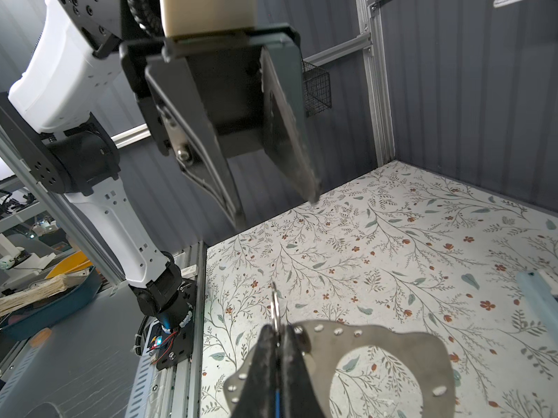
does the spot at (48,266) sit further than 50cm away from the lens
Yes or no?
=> yes
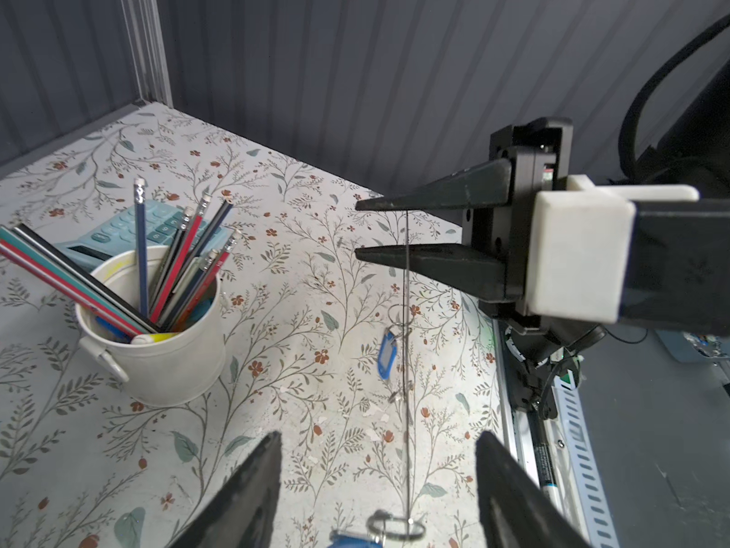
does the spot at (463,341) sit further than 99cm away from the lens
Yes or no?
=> no
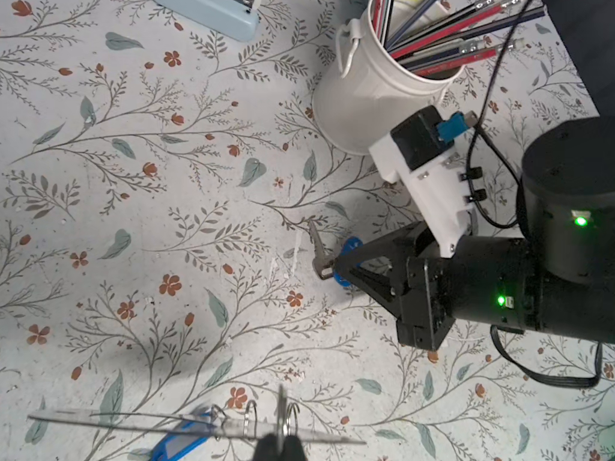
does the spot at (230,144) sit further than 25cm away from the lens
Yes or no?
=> yes
